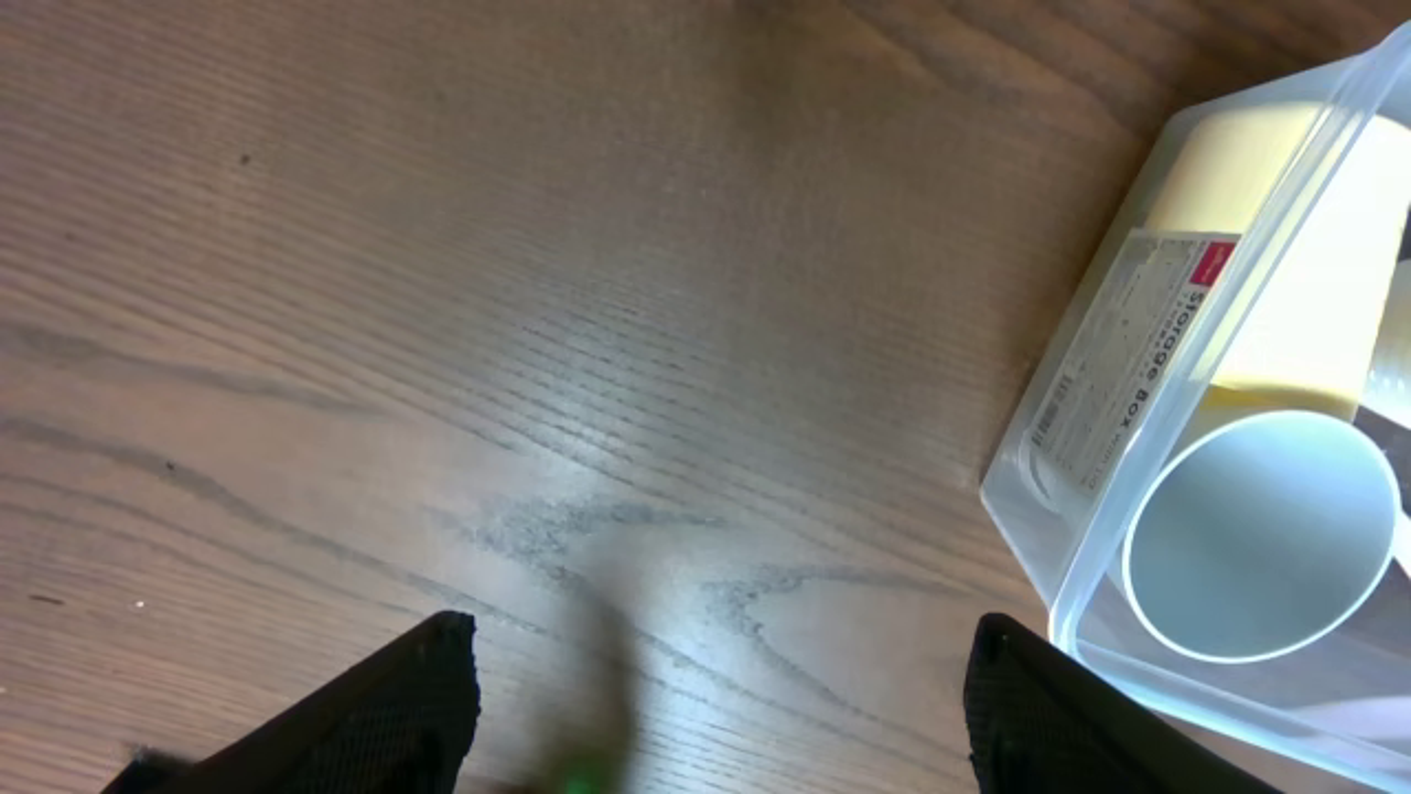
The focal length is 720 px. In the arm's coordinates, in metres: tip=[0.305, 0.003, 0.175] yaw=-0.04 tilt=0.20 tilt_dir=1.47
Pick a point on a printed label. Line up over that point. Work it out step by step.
Printed label: at (1169, 265)
Spot straight below the gripper: (703, 362)
Offset right in the picture ≈ 0.136 m
Offset up in the picture ≈ 0.042 m
Picture right, in the arm's axes = (cos(yaw), sin(yaw)) = (cos(-0.04), sin(-0.04)) = (0.999, -0.040)
Picture up, in the arm's axes = (-sin(yaw), cos(yaw)) = (0.040, 0.999)
Move = offset right × picture right + offset up × picture up = 0.136 × (0.999, -0.040) + 0.042 × (0.040, 0.999) = (0.138, 0.037) m
New position = tip + move = (0.305, 0.003) + (0.138, 0.037) = (0.443, 0.040) m
Length of the move = √(0.138² + 0.037²) = 0.143 m
Lined up to begin with (within 0.02 m)? 0.143 ≥ 0.02, so no
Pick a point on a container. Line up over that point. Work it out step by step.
Container: at (1061, 517)
Spot straight below the gripper: (703, 362)
Offset right in the picture ≈ 0.108 m
Offset up in the picture ≈ -0.032 m
Picture right, in the arm's axes = (cos(yaw), sin(yaw)) = (cos(-0.04), sin(-0.04)) = (0.999, -0.040)
Picture up, in the arm's axes = (-sin(yaw), cos(yaw)) = (0.040, 0.999)
Move = offset right × picture right + offset up × picture up = 0.108 × (0.999, -0.040) + (-0.032) × (0.040, 0.999) = (0.107, -0.036) m
New position = tip + move = (0.305, 0.003) + (0.107, -0.036) = (0.412, -0.033) m
Length of the move = √(0.107² + (-0.036)²) = 0.113 m
Lined up to begin with (within 0.02 m)? 0.113 ≥ 0.02, so no
